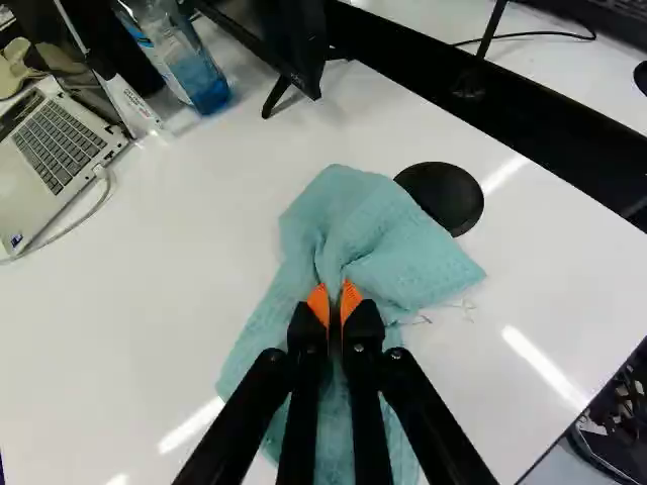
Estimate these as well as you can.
Query: Now determine: the point at (247, 204) or the point at (60, 171), which is farther from the camera?
Result: The point at (60, 171) is farther.
Query: Give the depth of the point at (479, 197) relative to the camera.
Result: 22.8 cm.
Query: When you look at this photo, can you tell me which of the two, the point at (237, 229) or the point at (66, 76), is positioned farther away from the camera that took it?
Result: That would be the point at (66, 76).
Query: How far is it from the point at (60, 171) over to the point at (237, 229)?
Result: Around 32.7 cm.
Query: What is the direct line distance between the point at (247, 204) and the point at (250, 360)?
Result: ~16.8 cm
Query: How far off is the point at (250, 360) from whoever took this picture?
Result: Maybe 18.3 cm.
